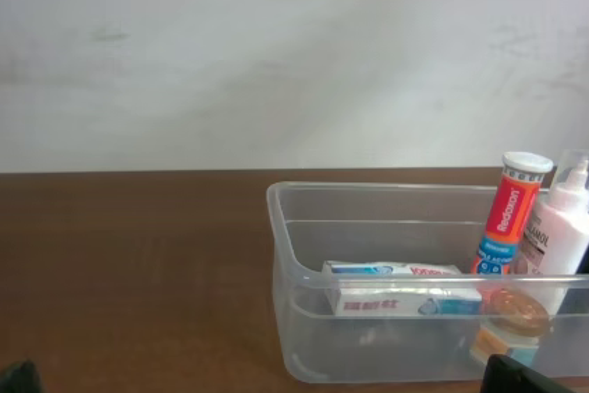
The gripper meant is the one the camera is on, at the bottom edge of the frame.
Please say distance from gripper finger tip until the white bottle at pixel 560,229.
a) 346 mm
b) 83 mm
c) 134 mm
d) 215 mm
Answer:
a) 346 mm
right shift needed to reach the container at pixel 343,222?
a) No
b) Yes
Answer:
b) Yes
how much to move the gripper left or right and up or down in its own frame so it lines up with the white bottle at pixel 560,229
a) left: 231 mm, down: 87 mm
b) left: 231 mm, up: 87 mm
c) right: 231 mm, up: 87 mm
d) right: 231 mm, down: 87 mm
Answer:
d) right: 231 mm, down: 87 mm
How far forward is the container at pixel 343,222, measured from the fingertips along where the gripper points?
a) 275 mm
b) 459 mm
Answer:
a) 275 mm
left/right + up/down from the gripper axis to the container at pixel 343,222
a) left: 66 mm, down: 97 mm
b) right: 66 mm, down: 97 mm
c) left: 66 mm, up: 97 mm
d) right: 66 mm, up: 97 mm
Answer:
b) right: 66 mm, down: 97 mm
